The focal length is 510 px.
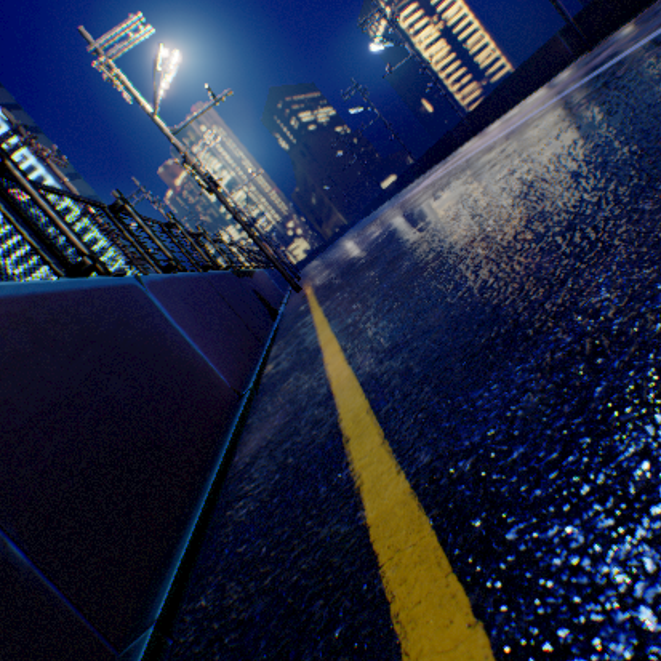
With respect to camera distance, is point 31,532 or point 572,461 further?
point 31,532

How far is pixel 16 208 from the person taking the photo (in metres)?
3.88

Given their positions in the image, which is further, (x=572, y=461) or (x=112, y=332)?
(x=112, y=332)

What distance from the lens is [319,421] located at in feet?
7.70

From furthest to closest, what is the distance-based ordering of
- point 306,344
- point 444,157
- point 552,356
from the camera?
1. point 444,157
2. point 306,344
3. point 552,356

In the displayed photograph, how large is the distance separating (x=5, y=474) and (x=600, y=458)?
5.39 ft

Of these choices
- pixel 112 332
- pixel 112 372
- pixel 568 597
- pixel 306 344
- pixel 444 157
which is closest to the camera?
pixel 568 597

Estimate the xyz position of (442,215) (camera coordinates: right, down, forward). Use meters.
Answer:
(1.31, -1.35, 5.74)

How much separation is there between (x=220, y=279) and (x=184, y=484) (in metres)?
5.66

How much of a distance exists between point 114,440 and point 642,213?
223 centimetres

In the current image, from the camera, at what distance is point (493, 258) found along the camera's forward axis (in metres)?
2.49

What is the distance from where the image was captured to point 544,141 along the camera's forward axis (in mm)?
4795

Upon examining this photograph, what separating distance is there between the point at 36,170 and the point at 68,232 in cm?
8835

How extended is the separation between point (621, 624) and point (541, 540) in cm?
20

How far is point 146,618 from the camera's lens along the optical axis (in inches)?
66.1

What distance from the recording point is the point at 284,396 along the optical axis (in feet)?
11.3

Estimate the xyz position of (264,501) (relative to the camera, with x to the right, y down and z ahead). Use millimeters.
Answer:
(-227, 606, 2001)

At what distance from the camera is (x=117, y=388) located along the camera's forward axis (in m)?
2.67

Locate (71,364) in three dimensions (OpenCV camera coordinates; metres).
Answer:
(-1.14, 0.13, 2.45)

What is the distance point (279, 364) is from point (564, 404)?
3.97 m

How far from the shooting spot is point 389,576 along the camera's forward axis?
108 cm

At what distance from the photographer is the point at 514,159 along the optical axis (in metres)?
5.36

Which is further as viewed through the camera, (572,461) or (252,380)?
(252,380)
